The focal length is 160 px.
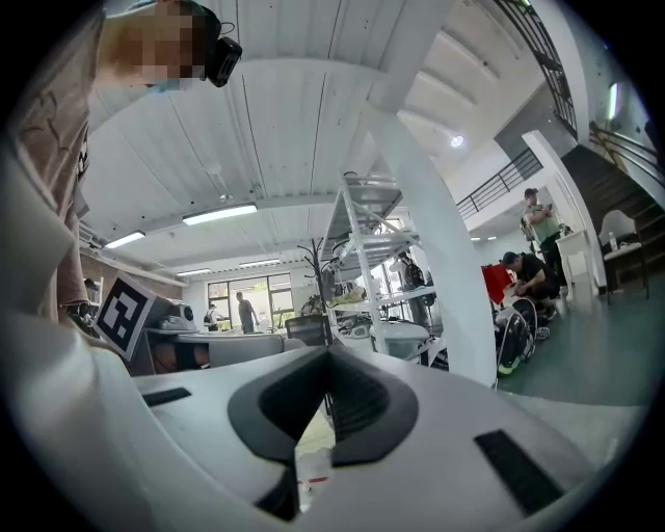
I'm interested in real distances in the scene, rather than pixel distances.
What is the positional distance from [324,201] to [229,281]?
4224 mm

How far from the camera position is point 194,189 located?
1588 mm

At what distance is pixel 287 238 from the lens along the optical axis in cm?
365.6

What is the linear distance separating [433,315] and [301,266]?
389.7cm

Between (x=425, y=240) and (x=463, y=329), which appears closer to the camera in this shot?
(x=463, y=329)

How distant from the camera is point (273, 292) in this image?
15.463 ft

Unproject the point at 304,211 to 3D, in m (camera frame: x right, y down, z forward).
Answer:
(-0.484, -0.980, 2.776)

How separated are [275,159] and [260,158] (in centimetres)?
18.3

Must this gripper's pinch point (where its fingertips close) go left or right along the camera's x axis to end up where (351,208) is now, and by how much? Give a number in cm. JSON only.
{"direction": "right", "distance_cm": 13.4}

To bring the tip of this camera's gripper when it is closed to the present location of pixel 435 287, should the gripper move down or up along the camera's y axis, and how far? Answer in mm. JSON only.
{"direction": "down", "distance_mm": 82}

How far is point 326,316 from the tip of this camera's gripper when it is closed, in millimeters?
1302

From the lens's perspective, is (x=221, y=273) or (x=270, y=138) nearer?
(x=270, y=138)

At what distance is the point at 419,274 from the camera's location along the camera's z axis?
2537 millimetres

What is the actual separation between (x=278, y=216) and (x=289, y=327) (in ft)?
6.559

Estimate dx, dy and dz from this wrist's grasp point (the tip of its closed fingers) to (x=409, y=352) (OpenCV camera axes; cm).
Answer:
(47.4, 47.1, 69.7)

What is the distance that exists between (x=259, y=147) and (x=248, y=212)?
2.851 ft

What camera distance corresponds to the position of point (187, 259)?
329.8 centimetres

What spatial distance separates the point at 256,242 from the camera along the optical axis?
3.504 meters

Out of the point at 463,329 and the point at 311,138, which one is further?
the point at 311,138

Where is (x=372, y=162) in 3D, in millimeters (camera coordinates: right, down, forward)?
(490, -1216, 1643)

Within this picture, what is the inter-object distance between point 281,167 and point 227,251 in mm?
2856

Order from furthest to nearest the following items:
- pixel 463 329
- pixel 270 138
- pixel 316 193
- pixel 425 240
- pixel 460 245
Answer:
pixel 316 193 > pixel 270 138 > pixel 425 240 > pixel 460 245 > pixel 463 329

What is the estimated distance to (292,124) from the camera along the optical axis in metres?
1.222

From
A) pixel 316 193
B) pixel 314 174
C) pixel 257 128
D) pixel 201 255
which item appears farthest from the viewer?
pixel 201 255

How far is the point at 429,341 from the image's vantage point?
2.934ft

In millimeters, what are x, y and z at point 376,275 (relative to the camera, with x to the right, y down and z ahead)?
(1691, 419, 5704)

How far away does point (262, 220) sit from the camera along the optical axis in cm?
275.1
